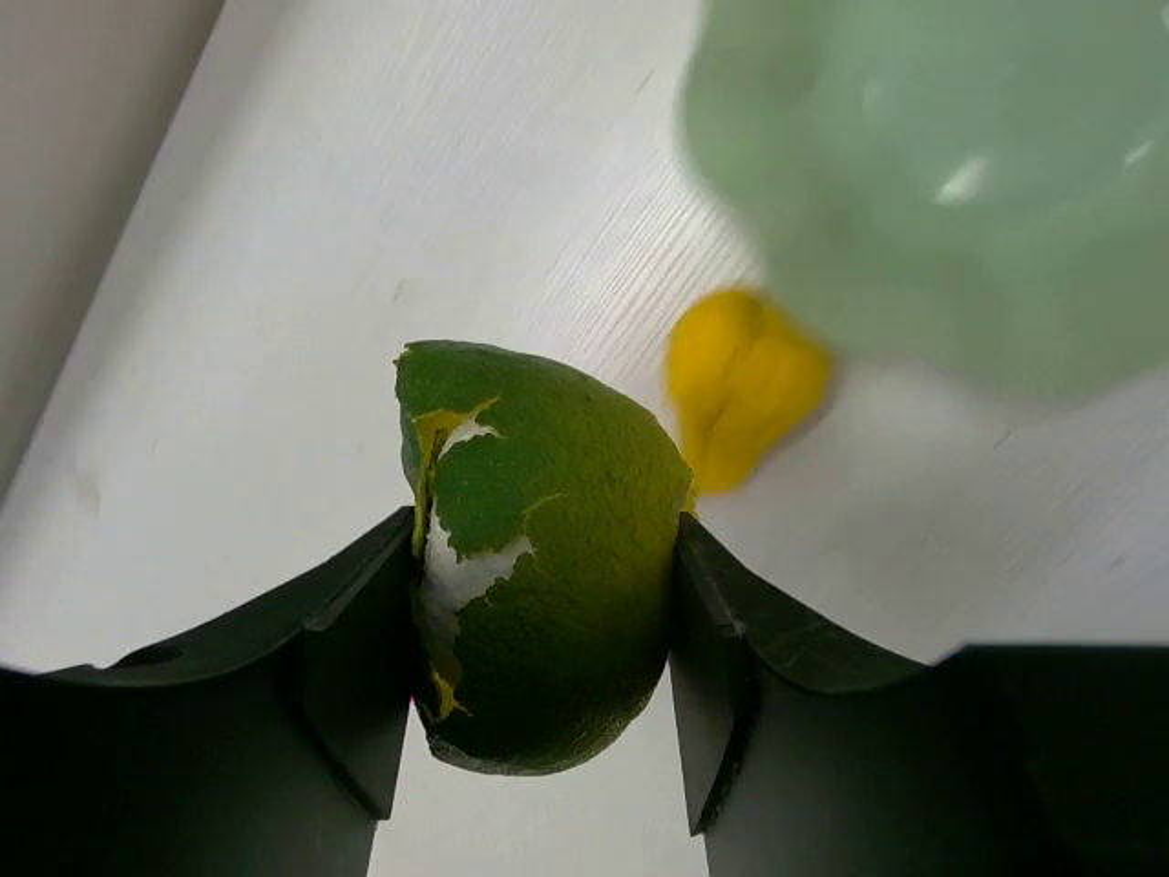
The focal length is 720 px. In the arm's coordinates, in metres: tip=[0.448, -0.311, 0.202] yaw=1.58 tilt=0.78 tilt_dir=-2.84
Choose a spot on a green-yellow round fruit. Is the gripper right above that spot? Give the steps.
Green-yellow round fruit: at (539, 585)
Where the gripper would land: (544, 526)
Error right in the picture ≈ 0.013 m
Error up in the picture ≈ 0.002 m
Picture right, in the arm's axes = (cos(yaw), sin(yaw)) = (cos(1.58), sin(1.58)) = (-0.009, 1.000)
Picture up, in the arm's axes = (-sin(yaw), cos(yaw)) = (-1.000, -0.009)
Move = error right × picture right + error up × picture up = 0.013 × (-0.009, 1.000) + 0.002 × (-1.000, -0.009) = (-0.002, 0.013) m
Goal = tip + move = (0.448, -0.311) + (-0.002, 0.013) = (0.446, -0.298) m
Length of the move = √((-0.002)² + 0.013²) = 0.013 m
Lined up (within 0.02 m)? 0.013 < 0.02, so yes
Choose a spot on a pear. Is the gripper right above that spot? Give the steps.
Pear: at (737, 384)
Where the gripper would land: (544, 526)
Error right in the picture ≈ 0.028 m
Error up in the picture ≈ 0.022 m
Picture right, in the arm's axes = (cos(yaw), sin(yaw)) = (cos(1.58), sin(1.58)) = (-0.009, 1.000)
Picture up, in the arm's axes = (-sin(yaw), cos(yaw)) = (-1.000, -0.009)
Move = error right × picture right + error up × picture up = 0.028 × (-0.009, 1.000) + 0.022 × (-1.000, -0.009) = (-0.022, 0.028) m
Goal = tip + move = (0.448, -0.311) + (-0.022, 0.028) = (0.426, -0.283) m
Length of the move = √((-0.022)² + 0.028²) = 0.036 m
Lined up (within 0.02 m)? 0.036 ≥ 0.02, so no
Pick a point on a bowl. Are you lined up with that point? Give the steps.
Bowl: at (950, 183)
Where the gripper would land: (544, 526)
Error right in the picture ≈ 0.105 m
Error up in the picture ≈ 0.098 m
Picture right, in the arm's axes = (cos(yaw), sin(yaw)) = (cos(1.58), sin(1.58)) = (-0.009, 1.000)
Picture up, in the arm's axes = (-sin(yaw), cos(yaw)) = (-1.000, -0.009)
Move = error right × picture right + error up × picture up = 0.105 × (-0.009, 1.000) + 0.098 × (-1.000, -0.009) = (-0.099, 0.104) m
Goal = tip + move = (0.448, -0.311) + (-0.099, 0.104) = (0.349, -0.207) m
Length of the move = √((-0.099)² + 0.104²) = 0.144 m
Lined up (within 0.02 m)? 0.144 ≥ 0.02, so no
